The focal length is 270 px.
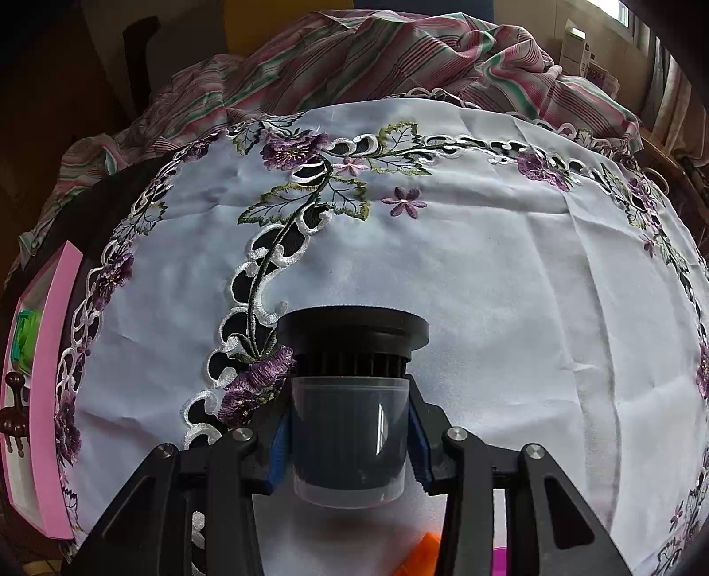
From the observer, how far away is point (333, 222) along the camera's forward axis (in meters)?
0.169

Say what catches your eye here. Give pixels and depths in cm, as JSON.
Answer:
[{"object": "black-capped jar", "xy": [350, 426], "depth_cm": 8.0}]

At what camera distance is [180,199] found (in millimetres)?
205

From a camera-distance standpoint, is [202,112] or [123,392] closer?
[123,392]

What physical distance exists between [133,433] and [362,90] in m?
0.473

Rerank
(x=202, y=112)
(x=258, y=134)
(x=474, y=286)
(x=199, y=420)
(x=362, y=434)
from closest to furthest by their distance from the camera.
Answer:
(x=362, y=434), (x=199, y=420), (x=474, y=286), (x=258, y=134), (x=202, y=112)

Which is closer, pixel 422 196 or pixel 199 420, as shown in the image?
pixel 199 420

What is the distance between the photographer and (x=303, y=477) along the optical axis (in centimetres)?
8.2

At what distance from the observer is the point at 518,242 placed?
15.0 cm

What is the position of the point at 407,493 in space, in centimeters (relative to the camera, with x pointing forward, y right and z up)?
(9.8, 2.6, -8.1)

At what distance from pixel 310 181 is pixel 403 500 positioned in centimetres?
21.0

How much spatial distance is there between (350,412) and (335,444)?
0.039ft

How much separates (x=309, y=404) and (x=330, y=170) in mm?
178

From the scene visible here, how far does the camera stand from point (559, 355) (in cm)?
11.6

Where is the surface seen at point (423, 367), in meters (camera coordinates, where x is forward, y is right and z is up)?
(0.124, 0.036, -0.028)

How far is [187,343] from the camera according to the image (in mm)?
140

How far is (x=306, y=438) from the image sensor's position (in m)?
0.083

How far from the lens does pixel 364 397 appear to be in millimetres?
82
